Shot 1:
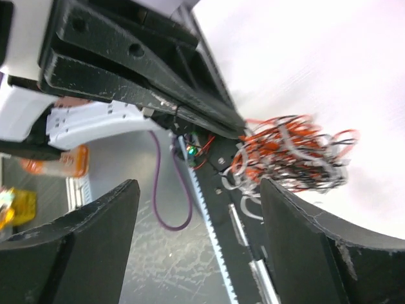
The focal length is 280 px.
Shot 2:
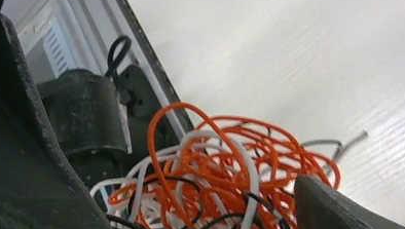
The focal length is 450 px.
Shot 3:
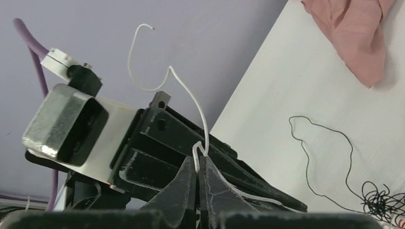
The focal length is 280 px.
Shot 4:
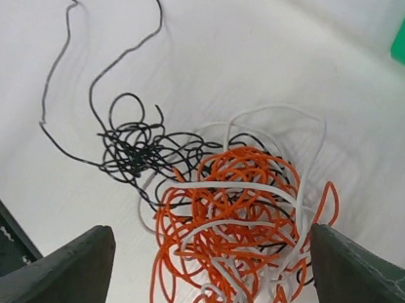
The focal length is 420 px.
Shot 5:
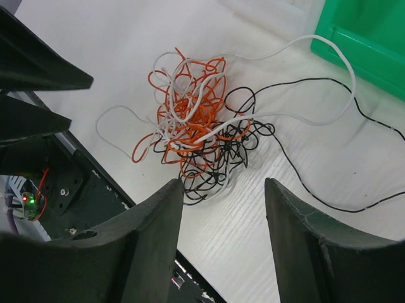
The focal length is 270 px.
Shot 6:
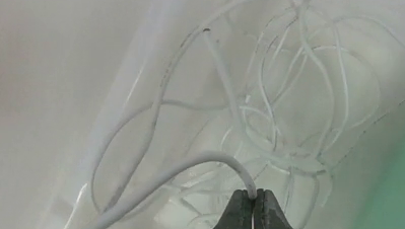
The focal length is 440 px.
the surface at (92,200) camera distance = 0.24 m
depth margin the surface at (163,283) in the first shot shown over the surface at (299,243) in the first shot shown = 0.44 m
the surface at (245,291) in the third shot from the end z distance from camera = 0.18 m
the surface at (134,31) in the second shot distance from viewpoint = 0.52 m
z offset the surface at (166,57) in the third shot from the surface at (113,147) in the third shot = 0.46 m
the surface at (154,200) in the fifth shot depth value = 0.11 m
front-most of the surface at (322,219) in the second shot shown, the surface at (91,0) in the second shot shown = The surface at (322,219) in the second shot shown
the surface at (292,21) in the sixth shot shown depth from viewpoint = 0.21 m
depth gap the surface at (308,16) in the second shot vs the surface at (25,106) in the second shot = 0.30 m
